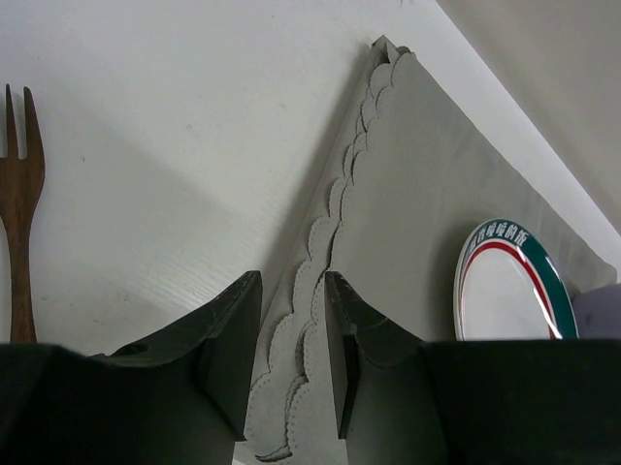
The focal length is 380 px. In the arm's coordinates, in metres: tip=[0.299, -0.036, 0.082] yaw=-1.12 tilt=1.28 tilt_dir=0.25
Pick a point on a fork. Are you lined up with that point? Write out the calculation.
Fork: pixel (22, 174)
Going straight down, the gripper lands at: (225, 304)
Error right in the image ≈ -0.101 m
Error up in the image ≈ 0.050 m
Image right, in the arm's axes = (cos(yaw), sin(yaw)) = (cos(-1.12), sin(-1.12)) = (0.436, -0.900)
Image up, in the arm's axes = (-sin(yaw), cos(yaw)) = (0.900, 0.436)
Move = error right × image right + error up × image up = -0.101 × (0.436, -0.900) + 0.050 × (0.900, 0.436) = (0.001, 0.113) m
Target = tip + move = (0.299, -0.036) + (0.001, 0.113) = (0.300, 0.077) m
Length of the move = √(0.001² + 0.113²) = 0.113 m
Lined up (within 0.02 m)? 0.113 ≥ 0.02, so no
